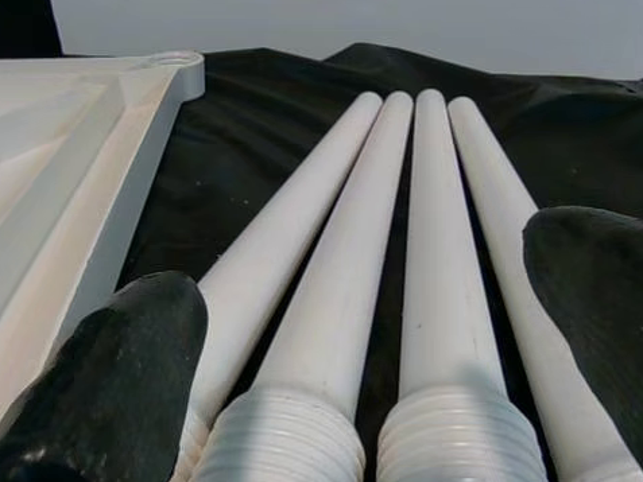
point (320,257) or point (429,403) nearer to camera Going with point (429,403).
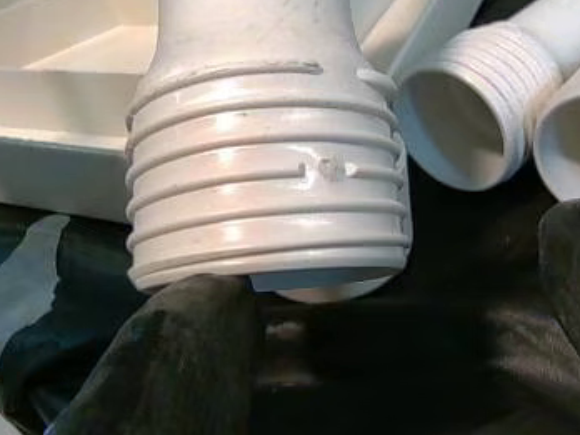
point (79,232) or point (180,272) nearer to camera Going with point (180,272).
